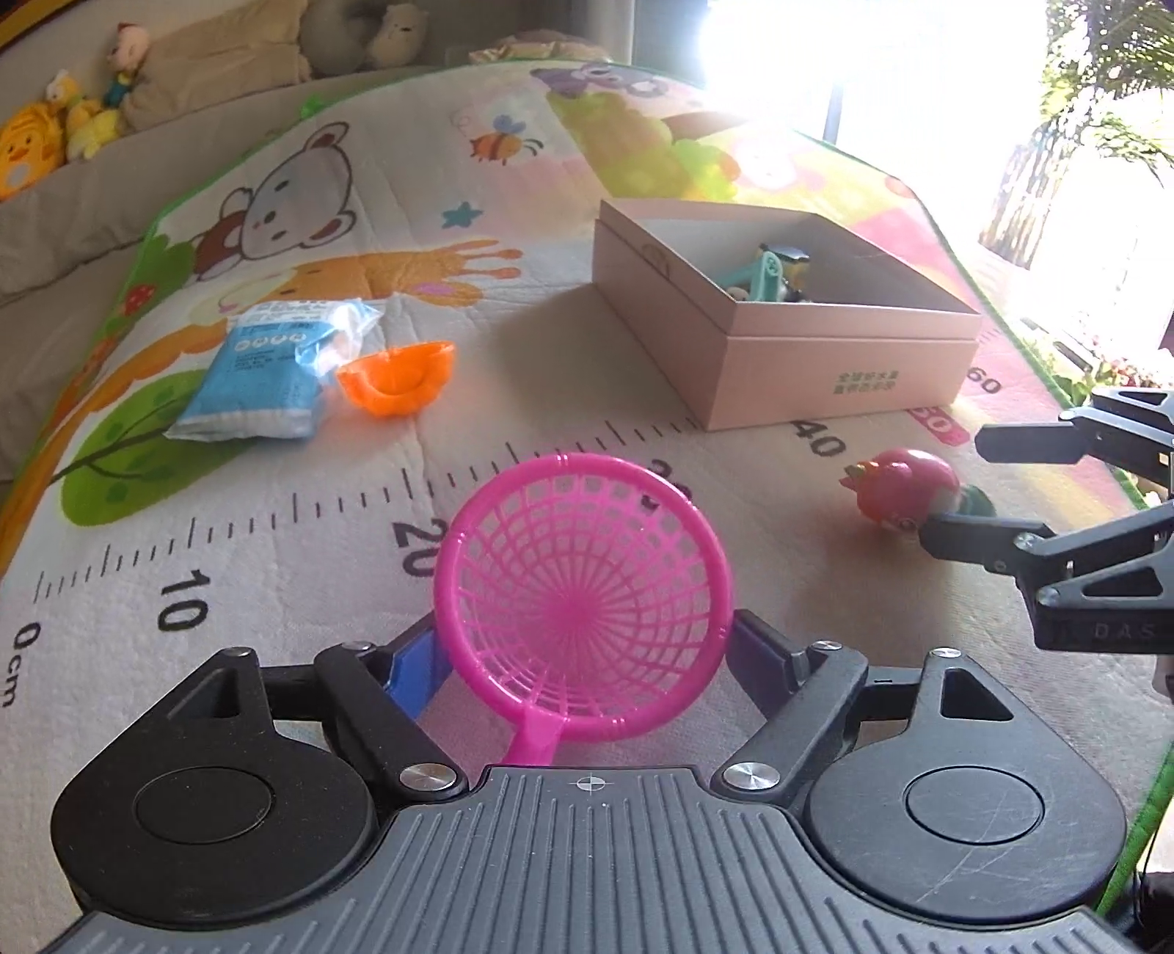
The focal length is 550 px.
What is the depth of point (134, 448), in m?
0.229
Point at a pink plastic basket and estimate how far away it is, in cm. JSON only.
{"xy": [613, 568], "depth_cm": 13.7}
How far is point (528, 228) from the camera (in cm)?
51.4
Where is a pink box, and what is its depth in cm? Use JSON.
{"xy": [878, 339], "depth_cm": 25.3}
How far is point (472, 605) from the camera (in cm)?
12.7
